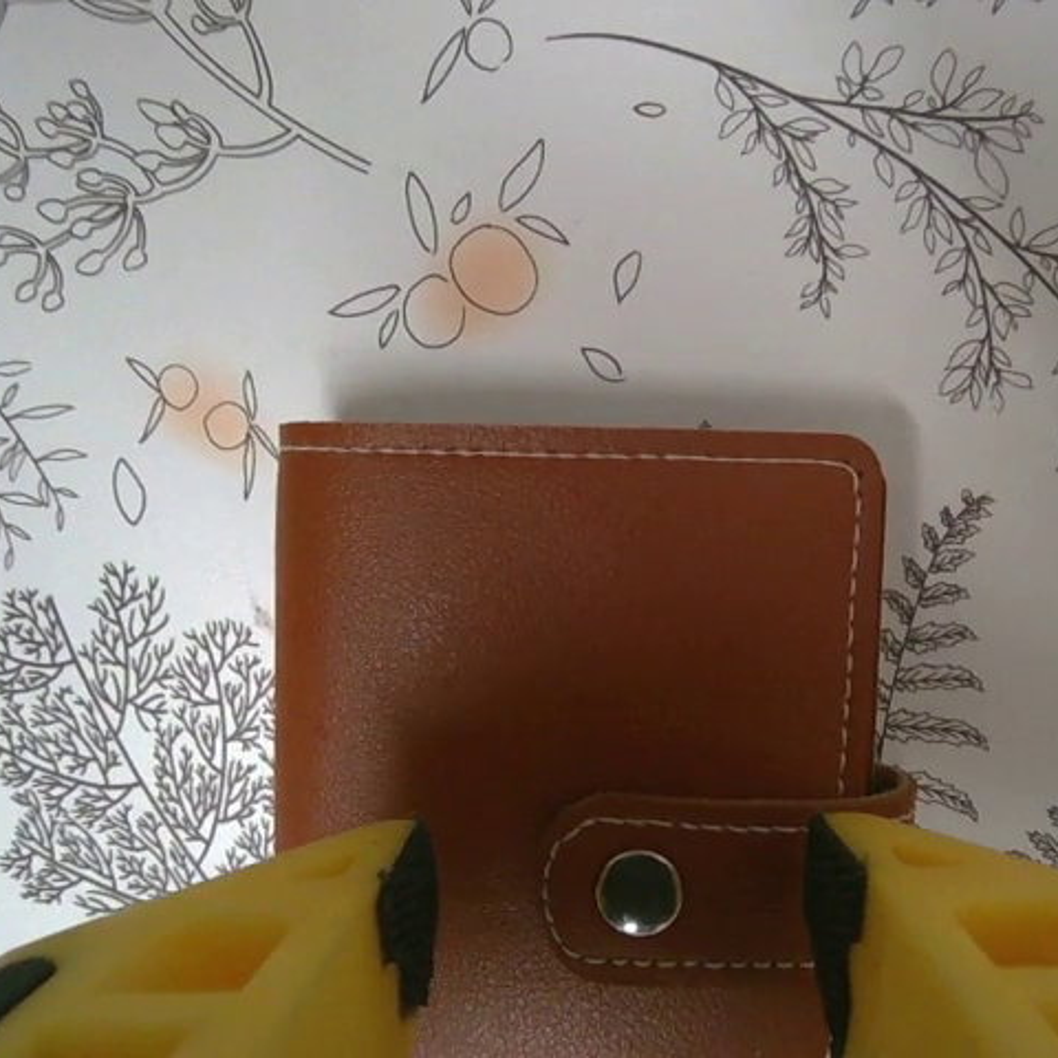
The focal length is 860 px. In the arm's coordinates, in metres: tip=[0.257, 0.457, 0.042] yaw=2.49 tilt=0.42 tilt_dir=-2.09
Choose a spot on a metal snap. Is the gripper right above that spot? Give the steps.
Metal snap: at (638, 887)
Where the gripper would land: (624, 850)
Gap right in the picture ≈ 0.002 m
Gap up in the picture ≈ -0.004 m
Picture right, in the arm's axes = (cos(yaw), sin(yaw)) = (cos(2.49), sin(2.49)) = (-0.795, 0.606)
Picture up, in the arm's axes = (-sin(yaw), cos(yaw)) = (-0.606, -0.795)
Move = gap right × picture right + gap up × picture up = 0.002 × (-0.795, 0.606) + (-0.004) × (-0.606, -0.795) = (0.001, 0.004) m
New position = tip + move = (0.257, 0.457) + (0.001, 0.004) = (0.258, 0.461) m
Distance to move = √(0.001² + 0.004²) = 0.004 m
Lined up (within 0.02 m)? 0.004 < 0.02, so yes
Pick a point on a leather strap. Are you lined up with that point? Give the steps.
Leather strap: at (735, 858)
Where the gripper would land: (624, 850)
Gap right in the picture ≈ 0.012 m
Gap up in the picture ≈ -0.001 m
Picture right, in the arm's axes = (cos(yaw), sin(yaw)) = (cos(2.49), sin(2.49)) = (-0.795, 0.606)
Picture up, in the arm's axes = (-sin(yaw), cos(yaw)) = (-0.606, -0.795)
Move = gap right × picture right + gap up × picture up = 0.012 × (-0.795, 0.606) + (-0.001) × (-0.606, -0.795) = (-0.009, 0.008) m
New position = tip + move = (0.257, 0.457) + (-0.009, 0.008) = (0.248, 0.465) m
Distance to move = √((-0.009)² + 0.008²) = 0.012 m
Lined up (within 0.02 m)? 0.012 < 0.02, so yes
